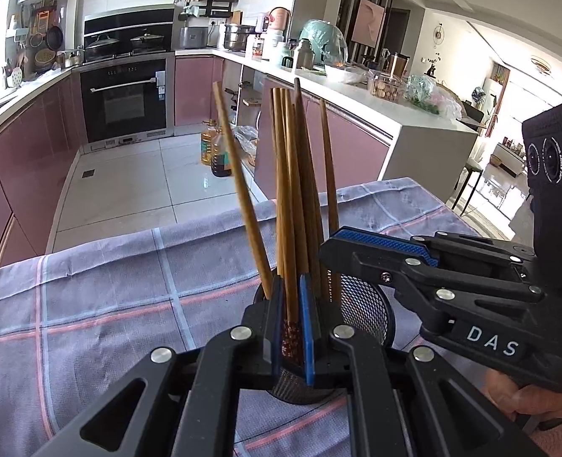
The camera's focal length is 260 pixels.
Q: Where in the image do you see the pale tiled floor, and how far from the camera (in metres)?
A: [137, 179], 1.59 m
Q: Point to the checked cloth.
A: [78, 314]
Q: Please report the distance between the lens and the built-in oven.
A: About 1.71 m.
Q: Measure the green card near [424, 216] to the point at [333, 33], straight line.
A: Not in the image.
